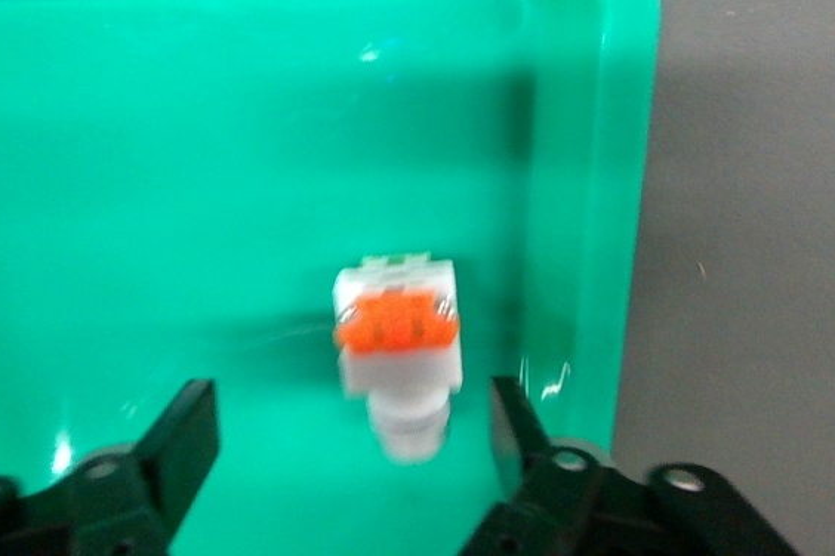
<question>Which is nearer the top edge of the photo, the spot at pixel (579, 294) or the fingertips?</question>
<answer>The spot at pixel (579, 294)</answer>
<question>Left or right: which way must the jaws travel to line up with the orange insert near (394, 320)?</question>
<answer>Right</answer>
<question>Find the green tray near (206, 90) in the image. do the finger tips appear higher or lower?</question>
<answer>Lower</answer>
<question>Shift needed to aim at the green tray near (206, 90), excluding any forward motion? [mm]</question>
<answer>45 millimeters left, 96 millimeters up</answer>
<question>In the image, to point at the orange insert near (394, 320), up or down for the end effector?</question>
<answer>Up</answer>
